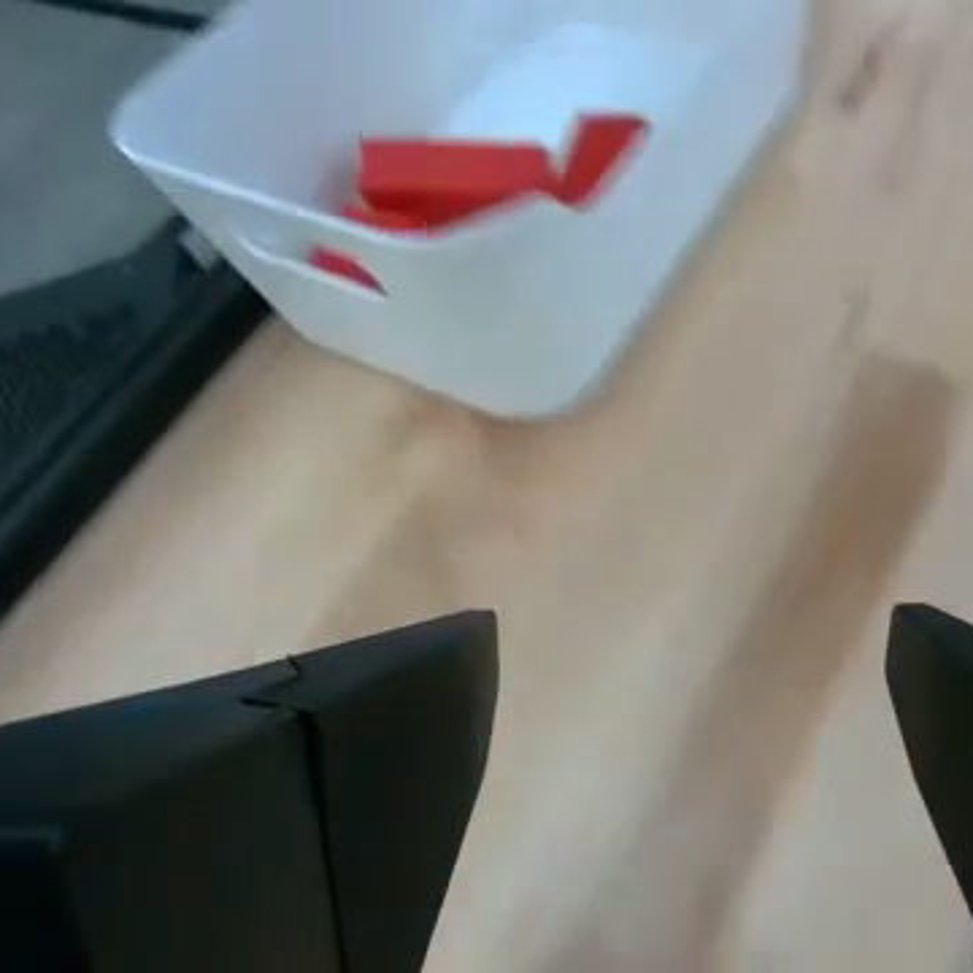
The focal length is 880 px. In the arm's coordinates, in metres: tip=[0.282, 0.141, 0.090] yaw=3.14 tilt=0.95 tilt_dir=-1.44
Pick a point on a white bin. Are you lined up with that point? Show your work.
White bin: at (544, 298)
Going straight down, the gripper lands at: (741, 836)
Error right in the picture ~ -0.036 m
Error up in the picture ~ 0.119 m
Picture right, in the arm's axes = (cos(yaw), sin(yaw)) = (cos(3.14), sin(3.14)) = (-1.000, 0.002)
Picture up, in the arm's axes = (-sin(yaw), cos(yaw)) = (-0.002, -1.000)
Move = error right * picture right + error up * picture up = -0.036 * (-1.000, 0.002) + 0.119 * (-0.002, -1.000) = (0.036, -0.119) m
Target = tip + move = (0.282, 0.141) + (0.036, -0.119) = (0.318, 0.022) m
Length of the move = sqrt(0.036**2 + (-0.119)**2) = 0.124 m
Lined up (within 0.02 m)? 0.124 >= 0.02, so no
